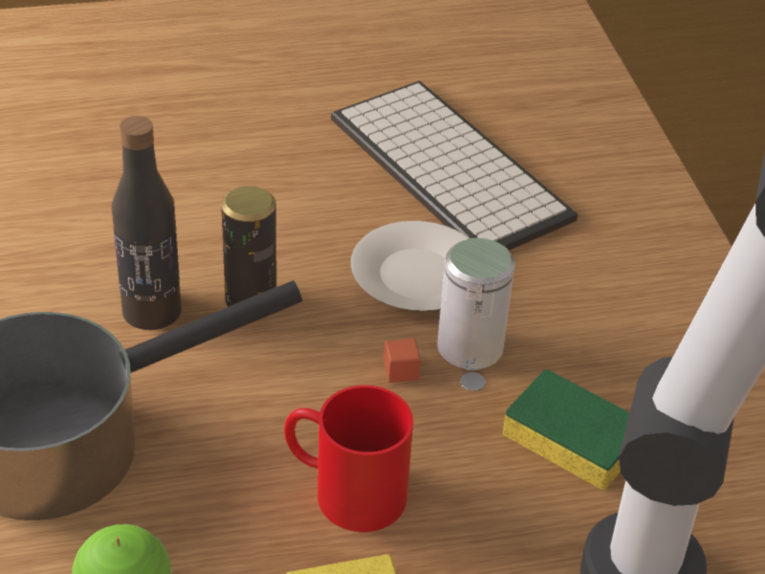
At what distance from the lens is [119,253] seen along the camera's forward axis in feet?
4.698

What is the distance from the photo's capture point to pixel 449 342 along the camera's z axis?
144.6 centimetres

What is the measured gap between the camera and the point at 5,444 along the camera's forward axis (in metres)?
1.360

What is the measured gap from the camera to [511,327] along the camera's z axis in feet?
4.956

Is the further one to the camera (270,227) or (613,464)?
(270,227)

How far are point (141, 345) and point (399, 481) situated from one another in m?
0.264

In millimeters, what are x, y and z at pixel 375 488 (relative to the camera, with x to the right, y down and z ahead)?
(-6, 173, 1269)

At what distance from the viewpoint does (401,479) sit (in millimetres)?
1285

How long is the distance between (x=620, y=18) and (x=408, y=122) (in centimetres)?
156.3

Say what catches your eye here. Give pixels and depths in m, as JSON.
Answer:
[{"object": "cube", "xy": [402, 360], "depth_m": 1.427}, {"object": "mug", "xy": [354, 475], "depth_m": 1.258}]

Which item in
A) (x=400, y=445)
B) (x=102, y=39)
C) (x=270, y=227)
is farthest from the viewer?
(x=102, y=39)

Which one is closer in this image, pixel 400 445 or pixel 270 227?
pixel 400 445

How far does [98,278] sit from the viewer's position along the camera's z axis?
1.538 m

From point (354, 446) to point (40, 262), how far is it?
1.404 feet

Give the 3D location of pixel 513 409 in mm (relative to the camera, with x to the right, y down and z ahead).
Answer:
(123, 115, 1379)

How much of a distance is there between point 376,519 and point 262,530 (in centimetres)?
10.1

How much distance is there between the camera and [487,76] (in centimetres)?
184.7

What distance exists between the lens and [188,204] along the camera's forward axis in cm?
163.5
